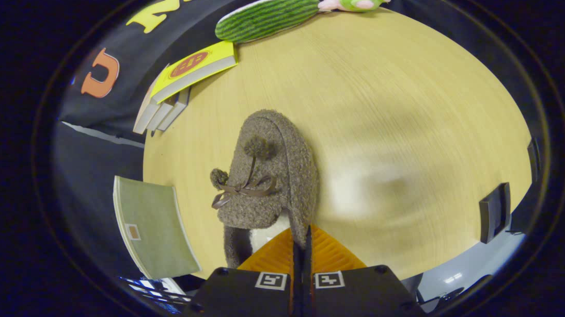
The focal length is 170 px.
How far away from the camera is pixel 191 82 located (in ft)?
1.233

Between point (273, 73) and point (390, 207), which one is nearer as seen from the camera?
point (390, 207)

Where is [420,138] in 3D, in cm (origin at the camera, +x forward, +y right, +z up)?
(15.6, 16.7, 3.1)

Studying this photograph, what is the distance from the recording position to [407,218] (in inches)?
5.58

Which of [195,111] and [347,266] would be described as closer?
[347,266]

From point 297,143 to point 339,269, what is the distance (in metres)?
0.126

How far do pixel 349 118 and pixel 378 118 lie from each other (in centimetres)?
3.9

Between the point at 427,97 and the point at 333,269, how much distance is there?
10.31 inches

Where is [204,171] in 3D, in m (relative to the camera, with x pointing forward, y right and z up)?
(0.316, -0.158, -0.029)

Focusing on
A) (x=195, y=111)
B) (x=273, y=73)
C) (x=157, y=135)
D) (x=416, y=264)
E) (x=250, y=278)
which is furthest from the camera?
(x=157, y=135)

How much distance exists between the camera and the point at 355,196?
0.179 meters

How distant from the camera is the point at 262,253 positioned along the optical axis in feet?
0.317

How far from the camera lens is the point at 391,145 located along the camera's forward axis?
6.78 inches

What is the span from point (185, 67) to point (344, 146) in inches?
19.79

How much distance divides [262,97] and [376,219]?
0.285 meters

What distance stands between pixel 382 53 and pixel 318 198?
30.3cm

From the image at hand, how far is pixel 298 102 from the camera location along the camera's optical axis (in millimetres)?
250

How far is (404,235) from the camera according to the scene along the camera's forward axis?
13.6 centimetres

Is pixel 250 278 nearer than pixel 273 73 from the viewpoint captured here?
Yes

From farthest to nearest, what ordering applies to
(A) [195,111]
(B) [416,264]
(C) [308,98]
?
(A) [195,111]
(C) [308,98]
(B) [416,264]

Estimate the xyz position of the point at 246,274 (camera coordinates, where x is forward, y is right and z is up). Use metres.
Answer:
(0.065, -0.021, -0.067)

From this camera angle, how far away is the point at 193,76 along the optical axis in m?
0.362

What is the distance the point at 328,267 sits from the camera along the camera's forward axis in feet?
0.248
